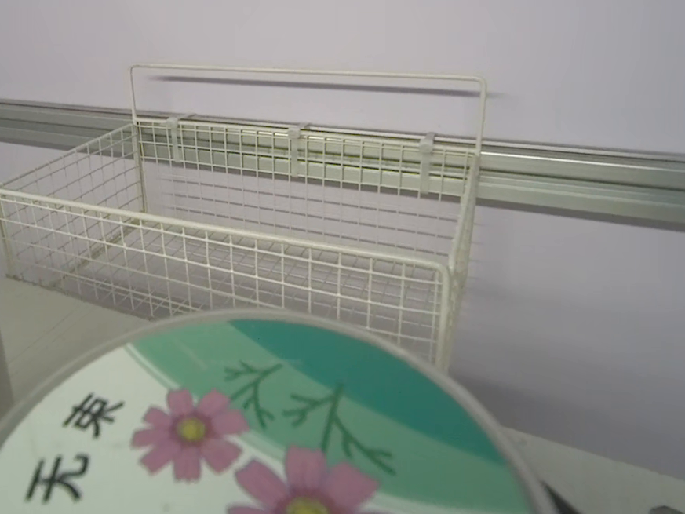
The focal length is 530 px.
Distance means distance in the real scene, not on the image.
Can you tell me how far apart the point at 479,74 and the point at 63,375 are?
1.059 feet

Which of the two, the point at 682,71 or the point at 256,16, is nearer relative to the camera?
the point at 682,71

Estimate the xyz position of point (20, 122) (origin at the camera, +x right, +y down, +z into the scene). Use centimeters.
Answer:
(-31.2, -12.0, 45.1)

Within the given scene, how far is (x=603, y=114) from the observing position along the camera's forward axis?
1.126 feet

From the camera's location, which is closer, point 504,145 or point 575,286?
point 504,145

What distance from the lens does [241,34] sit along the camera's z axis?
0.372 meters

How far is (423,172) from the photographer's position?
36.7 cm

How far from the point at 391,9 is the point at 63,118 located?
0.299m

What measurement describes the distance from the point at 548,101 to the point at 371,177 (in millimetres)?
115

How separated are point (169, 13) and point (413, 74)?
0.625 feet

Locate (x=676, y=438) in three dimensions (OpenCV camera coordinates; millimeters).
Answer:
(211, 107, 421)

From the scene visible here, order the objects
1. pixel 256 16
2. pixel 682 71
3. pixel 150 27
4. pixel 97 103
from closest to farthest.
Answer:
1. pixel 682 71
2. pixel 256 16
3. pixel 150 27
4. pixel 97 103

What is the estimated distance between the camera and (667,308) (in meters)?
0.386

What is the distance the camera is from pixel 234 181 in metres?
0.421

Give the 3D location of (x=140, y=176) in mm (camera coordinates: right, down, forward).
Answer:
(-177, -65, 434)

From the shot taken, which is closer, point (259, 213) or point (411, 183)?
point (411, 183)

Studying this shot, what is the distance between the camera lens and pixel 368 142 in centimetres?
36.8

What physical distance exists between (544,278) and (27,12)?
0.468 meters

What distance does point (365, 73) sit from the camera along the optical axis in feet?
1.126

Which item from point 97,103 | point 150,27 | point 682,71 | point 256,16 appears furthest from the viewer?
point 97,103

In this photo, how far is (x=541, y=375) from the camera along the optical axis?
0.432 m

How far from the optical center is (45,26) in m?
0.415

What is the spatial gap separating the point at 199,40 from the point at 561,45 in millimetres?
242
